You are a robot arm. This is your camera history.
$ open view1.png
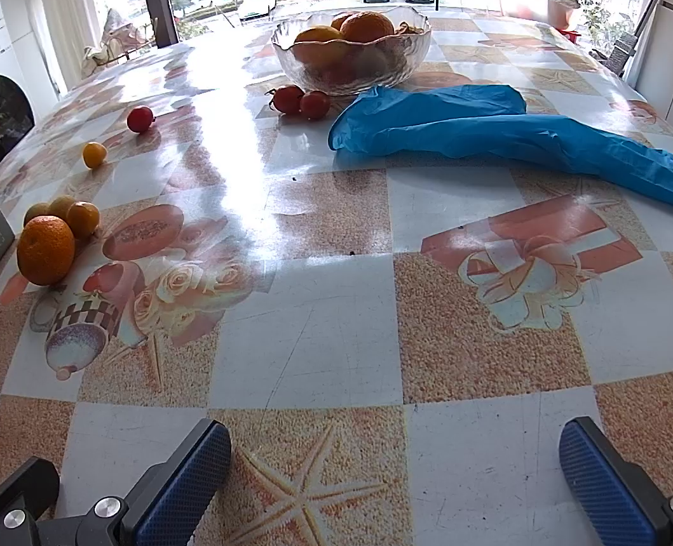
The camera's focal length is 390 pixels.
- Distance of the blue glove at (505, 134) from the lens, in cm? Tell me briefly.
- Depth: 18.2 cm.
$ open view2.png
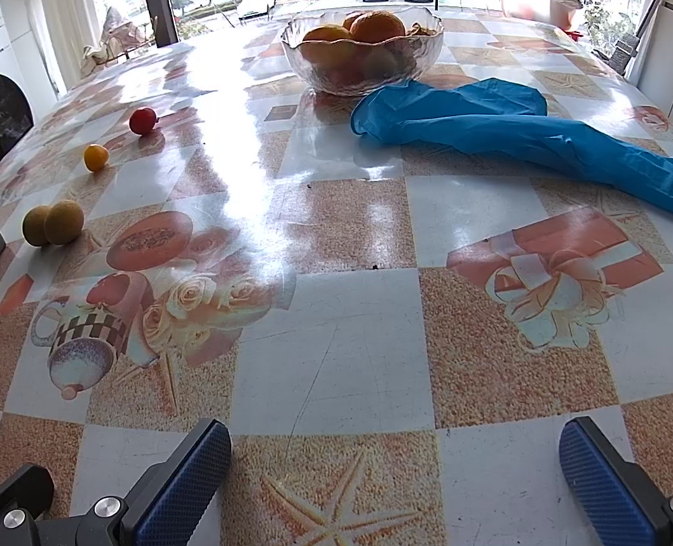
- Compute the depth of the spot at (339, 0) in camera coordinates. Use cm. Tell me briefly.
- About 311.0 cm from the camera.
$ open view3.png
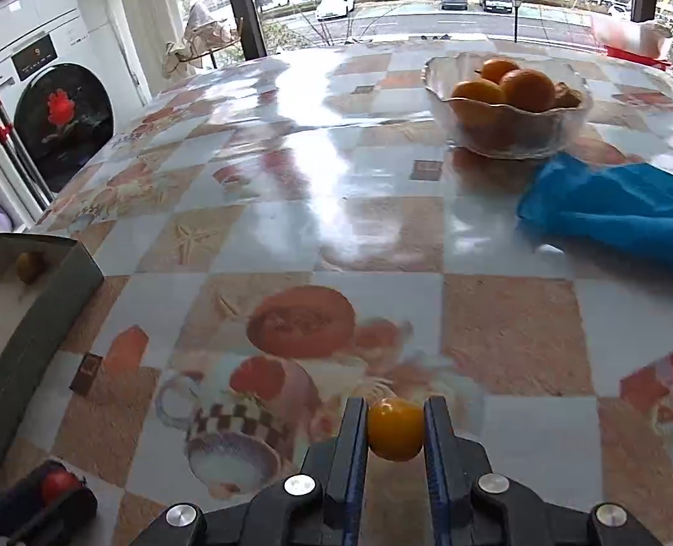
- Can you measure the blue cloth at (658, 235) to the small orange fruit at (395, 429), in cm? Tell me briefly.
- roughly 16.7 cm
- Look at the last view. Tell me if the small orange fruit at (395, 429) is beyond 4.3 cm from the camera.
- yes
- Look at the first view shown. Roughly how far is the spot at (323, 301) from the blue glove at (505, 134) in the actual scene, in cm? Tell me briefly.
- Around 13.0 cm.
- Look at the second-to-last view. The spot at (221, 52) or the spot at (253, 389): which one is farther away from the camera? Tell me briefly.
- My answer is the spot at (221, 52).
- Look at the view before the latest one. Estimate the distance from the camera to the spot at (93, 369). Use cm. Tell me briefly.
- It's roughly 13.8 cm from the lens.
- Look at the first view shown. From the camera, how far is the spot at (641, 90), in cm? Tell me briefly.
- It's 125.3 cm away.
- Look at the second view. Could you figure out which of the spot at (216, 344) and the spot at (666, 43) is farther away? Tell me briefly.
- The spot at (666, 43) is deeper.
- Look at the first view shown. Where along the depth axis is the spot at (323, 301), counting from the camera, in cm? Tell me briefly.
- It's 14.6 cm away.
